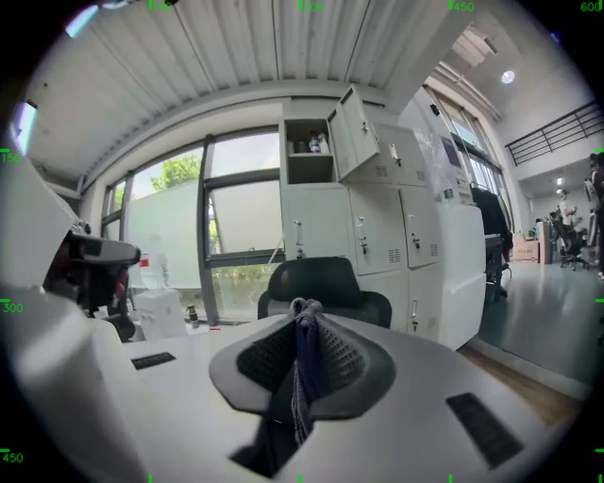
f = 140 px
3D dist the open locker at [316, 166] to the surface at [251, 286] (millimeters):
1267
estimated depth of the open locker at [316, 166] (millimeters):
818
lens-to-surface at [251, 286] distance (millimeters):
1412
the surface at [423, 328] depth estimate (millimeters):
650
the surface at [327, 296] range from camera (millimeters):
483
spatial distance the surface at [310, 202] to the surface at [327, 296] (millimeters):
420
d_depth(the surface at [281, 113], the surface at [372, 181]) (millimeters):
624
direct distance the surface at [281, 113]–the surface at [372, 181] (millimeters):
1462
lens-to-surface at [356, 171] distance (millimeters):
574
